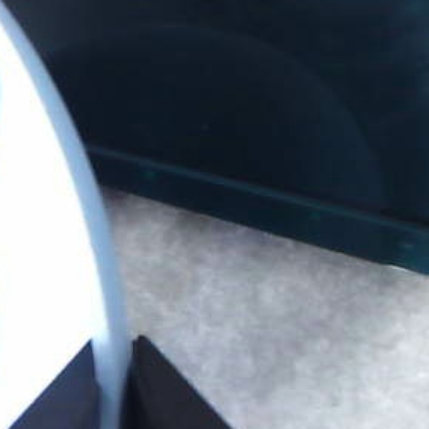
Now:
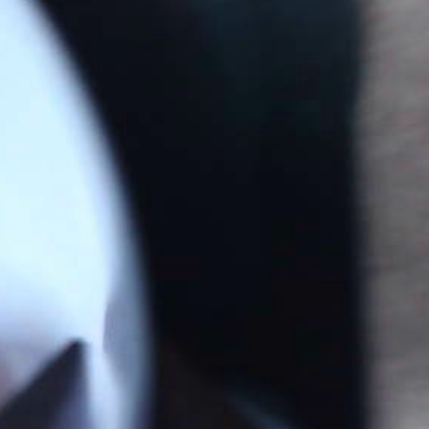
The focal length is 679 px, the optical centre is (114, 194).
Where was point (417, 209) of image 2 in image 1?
out of view
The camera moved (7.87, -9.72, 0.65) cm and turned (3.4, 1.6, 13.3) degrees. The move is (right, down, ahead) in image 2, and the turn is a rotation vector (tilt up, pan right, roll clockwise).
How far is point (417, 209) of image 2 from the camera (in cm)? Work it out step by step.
Same point in image 1: out of view, so can't triangulate
Depth by eye ~ 11.0 cm
